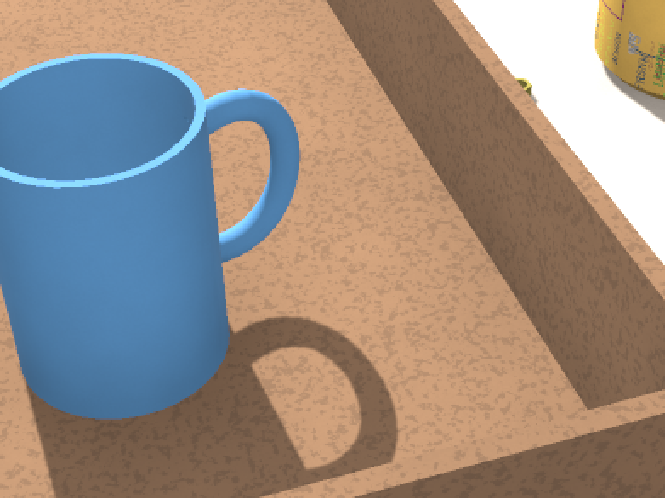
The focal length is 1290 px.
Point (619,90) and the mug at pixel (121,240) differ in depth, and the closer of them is the mug at pixel (121,240).
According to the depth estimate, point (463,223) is 47.9 centimetres from the camera.
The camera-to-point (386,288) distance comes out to 45.3 centimetres.
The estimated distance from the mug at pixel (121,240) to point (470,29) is 15.4 centimetres.
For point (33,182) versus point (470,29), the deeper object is point (470,29).
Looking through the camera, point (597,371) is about 39.2 centimetres away.
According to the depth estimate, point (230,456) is 39.6 centimetres from the camera.
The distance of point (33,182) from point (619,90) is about 29.0 centimetres.
